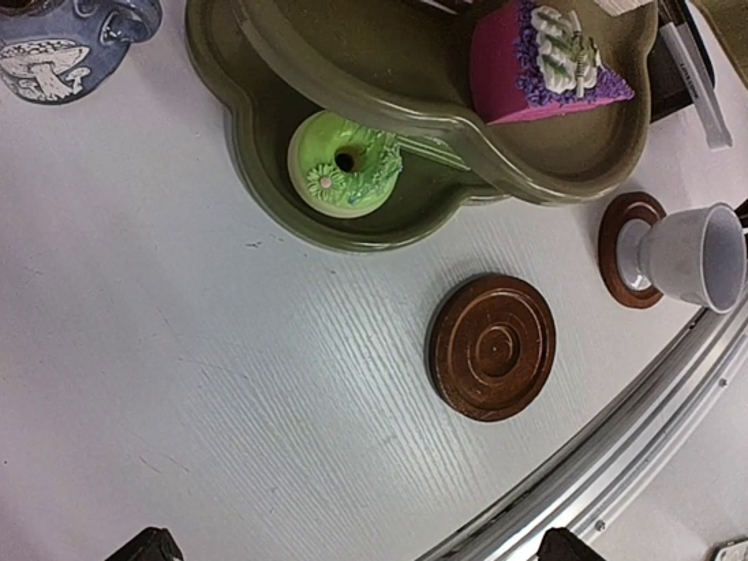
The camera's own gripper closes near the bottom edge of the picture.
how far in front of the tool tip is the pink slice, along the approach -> Roughly 11 cm
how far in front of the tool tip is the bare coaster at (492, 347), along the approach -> Roughly 23 cm
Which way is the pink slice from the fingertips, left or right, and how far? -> 6 cm right
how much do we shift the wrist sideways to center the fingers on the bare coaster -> 10 cm right
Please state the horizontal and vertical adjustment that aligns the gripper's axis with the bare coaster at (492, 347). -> 10 cm right / 7 cm down
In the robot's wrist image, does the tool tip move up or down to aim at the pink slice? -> Up
